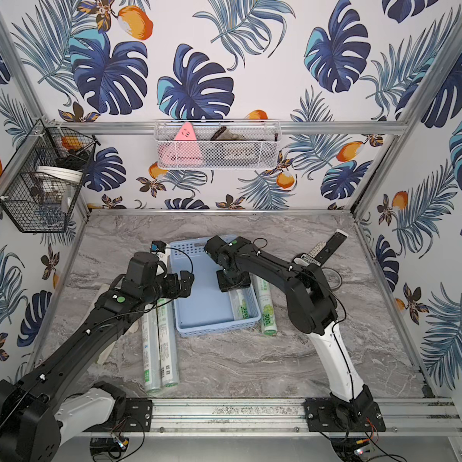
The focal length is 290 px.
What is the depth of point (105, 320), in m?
0.53
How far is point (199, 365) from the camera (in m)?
0.85
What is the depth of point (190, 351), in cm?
87.2
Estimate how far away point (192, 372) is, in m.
0.83
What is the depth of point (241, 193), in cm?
122.0
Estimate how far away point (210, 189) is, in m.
1.20
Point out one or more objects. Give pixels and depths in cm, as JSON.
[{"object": "white container in wire basket", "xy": [65, 187], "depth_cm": 81.9}]
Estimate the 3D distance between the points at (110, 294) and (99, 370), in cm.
38.6
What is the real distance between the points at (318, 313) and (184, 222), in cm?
72.6
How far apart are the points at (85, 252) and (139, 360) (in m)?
0.48
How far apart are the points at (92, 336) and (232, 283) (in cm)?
47.8
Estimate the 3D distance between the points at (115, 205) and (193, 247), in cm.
46.1
